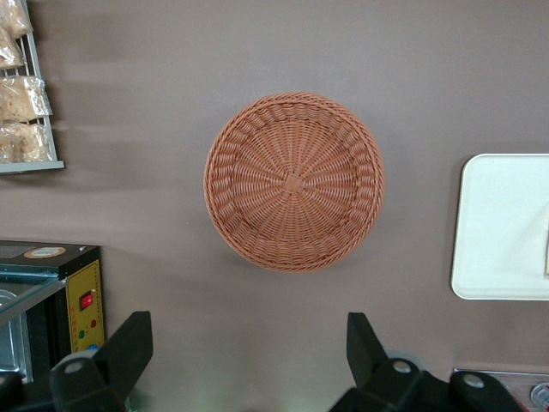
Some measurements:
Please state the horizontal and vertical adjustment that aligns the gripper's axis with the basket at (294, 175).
Right: 45 mm / up: 43 mm
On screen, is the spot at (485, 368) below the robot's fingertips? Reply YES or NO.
YES
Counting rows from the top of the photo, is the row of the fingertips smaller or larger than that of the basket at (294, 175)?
Larger
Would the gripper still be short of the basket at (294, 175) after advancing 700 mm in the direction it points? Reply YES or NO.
NO
